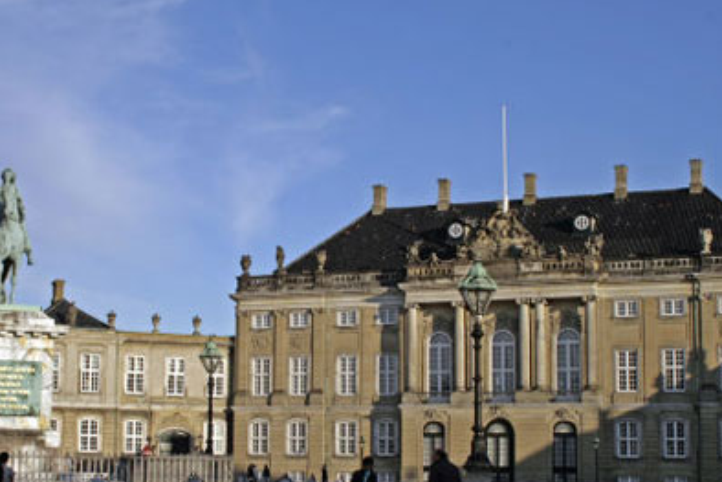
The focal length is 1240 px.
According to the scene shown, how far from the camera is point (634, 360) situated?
66.3m

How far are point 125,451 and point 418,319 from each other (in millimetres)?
21173

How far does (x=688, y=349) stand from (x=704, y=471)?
6337 millimetres

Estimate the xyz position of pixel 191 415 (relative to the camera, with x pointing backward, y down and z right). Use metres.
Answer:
(-78.46, 11.09, -10.79)

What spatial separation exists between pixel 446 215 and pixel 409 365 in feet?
34.7

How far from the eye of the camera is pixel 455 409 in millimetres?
67877

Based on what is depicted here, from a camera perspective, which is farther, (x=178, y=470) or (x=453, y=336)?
(x=453, y=336)

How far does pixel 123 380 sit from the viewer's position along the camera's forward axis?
76.9 m

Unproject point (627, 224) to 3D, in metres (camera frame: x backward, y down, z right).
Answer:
(-69.96, -0.90, 14.85)

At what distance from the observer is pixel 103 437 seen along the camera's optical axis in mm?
75720

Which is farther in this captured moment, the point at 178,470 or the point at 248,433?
the point at 248,433

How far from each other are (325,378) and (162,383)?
39.1 ft

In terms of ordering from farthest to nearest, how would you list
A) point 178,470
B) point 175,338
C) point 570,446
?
point 175,338, point 570,446, point 178,470

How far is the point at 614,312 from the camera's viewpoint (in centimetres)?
6685

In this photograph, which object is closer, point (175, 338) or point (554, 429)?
point (554, 429)

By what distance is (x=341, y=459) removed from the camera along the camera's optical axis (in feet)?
234

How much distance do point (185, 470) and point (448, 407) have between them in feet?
100

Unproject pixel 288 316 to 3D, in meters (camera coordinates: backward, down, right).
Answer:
(-73.46, 4.46, -4.29)

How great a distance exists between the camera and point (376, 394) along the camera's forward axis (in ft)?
233

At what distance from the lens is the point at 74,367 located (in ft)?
248

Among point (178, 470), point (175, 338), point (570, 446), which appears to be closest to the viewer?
point (178, 470)

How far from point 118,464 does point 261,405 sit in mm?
31101

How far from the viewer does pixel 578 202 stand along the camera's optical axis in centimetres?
7287
